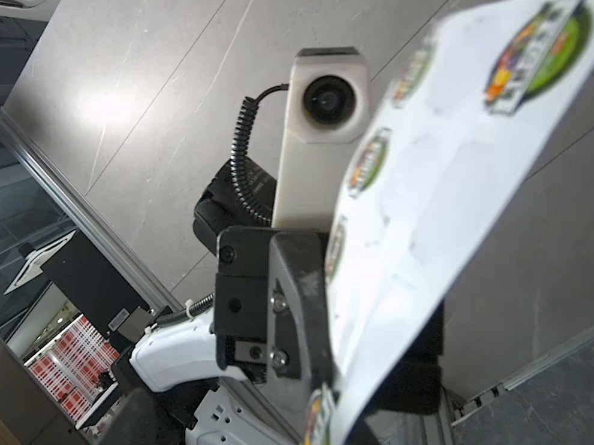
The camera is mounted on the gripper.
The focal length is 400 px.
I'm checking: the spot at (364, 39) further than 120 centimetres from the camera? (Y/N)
N.
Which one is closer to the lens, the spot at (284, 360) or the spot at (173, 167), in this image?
The spot at (284, 360).
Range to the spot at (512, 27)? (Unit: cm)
Roughly 8 centimetres.
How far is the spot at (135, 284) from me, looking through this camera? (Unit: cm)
Roughly 74 centimetres.
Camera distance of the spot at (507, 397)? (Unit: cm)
Roughly 62 centimetres.
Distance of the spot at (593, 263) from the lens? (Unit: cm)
Roughly 64 centimetres.
